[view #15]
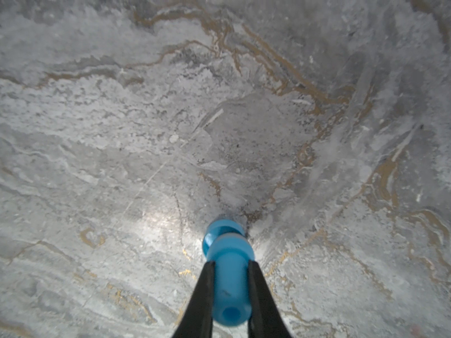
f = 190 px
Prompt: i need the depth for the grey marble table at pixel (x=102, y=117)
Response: 10.4 cm

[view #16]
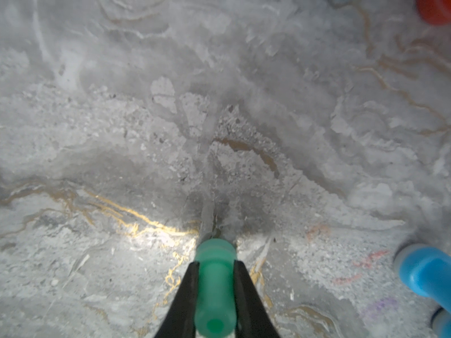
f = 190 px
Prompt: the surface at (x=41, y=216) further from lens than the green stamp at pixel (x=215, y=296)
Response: yes

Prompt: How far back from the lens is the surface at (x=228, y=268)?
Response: 9.4 cm

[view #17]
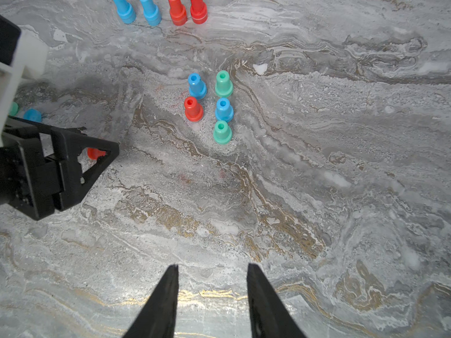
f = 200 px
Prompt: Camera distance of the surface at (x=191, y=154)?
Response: 27.8 cm

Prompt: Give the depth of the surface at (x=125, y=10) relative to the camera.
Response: 30.3 cm

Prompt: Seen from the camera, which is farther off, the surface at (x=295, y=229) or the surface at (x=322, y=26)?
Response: the surface at (x=322, y=26)

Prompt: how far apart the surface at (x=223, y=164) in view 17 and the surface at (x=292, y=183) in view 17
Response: 9.5 cm

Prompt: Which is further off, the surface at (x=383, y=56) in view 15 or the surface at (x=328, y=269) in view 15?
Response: the surface at (x=328, y=269) in view 15

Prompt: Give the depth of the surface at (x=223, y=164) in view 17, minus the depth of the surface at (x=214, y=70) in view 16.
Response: 18.3 cm

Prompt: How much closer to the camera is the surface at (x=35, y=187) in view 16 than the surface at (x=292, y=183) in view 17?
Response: 16.4 cm

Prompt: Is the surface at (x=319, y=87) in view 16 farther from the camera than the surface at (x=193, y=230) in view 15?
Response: no

